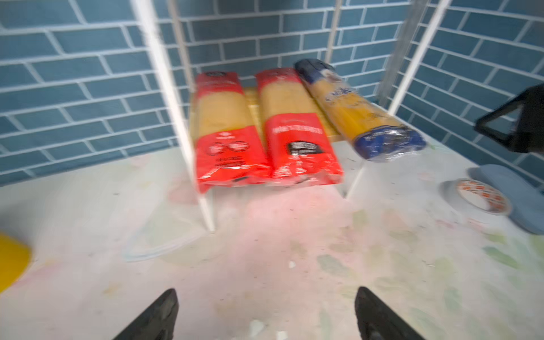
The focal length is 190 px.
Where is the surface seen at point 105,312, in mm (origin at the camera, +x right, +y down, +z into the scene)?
(-229, 174, 271)

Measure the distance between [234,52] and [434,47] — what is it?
55.8 centimetres

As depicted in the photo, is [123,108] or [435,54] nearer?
[123,108]

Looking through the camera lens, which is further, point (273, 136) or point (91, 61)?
point (91, 61)

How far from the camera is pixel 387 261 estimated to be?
1.053ft

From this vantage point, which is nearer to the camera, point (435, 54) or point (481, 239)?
point (481, 239)

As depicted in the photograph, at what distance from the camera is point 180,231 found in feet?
1.160

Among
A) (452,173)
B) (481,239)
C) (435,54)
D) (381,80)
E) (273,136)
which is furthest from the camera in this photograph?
(381,80)

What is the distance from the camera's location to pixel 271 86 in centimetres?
32.6

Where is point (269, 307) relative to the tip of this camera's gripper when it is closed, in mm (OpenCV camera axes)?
(5, 120, 182)

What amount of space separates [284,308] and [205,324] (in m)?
0.113

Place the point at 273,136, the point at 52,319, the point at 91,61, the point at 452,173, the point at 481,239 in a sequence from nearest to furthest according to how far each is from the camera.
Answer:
the point at 273,136
the point at 52,319
the point at 481,239
the point at 91,61
the point at 452,173

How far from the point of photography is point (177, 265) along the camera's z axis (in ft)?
1.034

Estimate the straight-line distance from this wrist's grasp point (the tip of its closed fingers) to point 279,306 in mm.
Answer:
219

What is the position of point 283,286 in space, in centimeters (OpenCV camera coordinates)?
(2.7, 15.2, 29.6)

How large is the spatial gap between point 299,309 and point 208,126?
0.272 m

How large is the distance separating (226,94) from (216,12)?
9.64 inches

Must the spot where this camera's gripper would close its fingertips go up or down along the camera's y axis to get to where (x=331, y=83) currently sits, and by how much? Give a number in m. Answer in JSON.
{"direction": "up", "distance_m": 0.197}

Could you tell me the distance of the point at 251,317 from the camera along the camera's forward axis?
269 millimetres

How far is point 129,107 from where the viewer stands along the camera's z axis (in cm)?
47.0

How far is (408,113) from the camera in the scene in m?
0.639

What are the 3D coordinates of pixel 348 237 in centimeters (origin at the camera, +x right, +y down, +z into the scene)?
(15.0, 9.6, 34.8)

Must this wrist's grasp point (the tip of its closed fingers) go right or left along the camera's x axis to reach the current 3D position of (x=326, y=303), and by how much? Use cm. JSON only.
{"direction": "right", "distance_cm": 9.0}

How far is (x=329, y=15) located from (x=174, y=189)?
564 millimetres

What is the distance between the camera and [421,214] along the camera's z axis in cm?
38.0

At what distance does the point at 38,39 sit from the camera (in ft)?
1.129

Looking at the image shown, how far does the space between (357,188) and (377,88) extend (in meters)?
0.489
